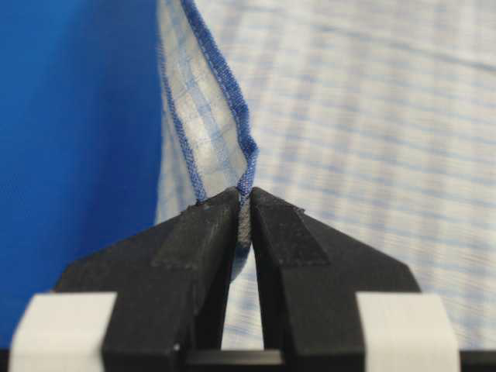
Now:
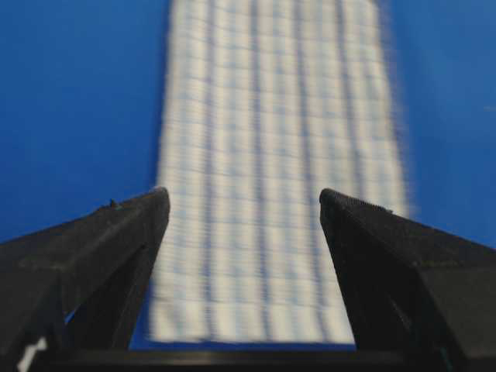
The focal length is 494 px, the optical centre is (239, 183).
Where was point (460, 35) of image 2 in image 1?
out of view
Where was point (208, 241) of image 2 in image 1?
hidden
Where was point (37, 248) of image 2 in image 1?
on the gripper
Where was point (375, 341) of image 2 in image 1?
on the gripper
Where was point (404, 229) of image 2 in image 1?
on the gripper
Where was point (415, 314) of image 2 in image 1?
on the gripper
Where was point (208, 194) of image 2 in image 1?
hidden
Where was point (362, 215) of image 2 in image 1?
on the gripper
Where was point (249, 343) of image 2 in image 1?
out of view
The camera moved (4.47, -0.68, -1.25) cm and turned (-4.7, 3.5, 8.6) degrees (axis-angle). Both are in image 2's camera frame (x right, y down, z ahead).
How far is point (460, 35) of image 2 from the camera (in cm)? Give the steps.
In image 1: out of view, so can't triangulate
Depth by eye ≈ 32.1 cm
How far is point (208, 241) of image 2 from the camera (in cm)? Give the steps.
In image 1: hidden, so can't triangulate
Depth by eye ≈ 25.2 cm
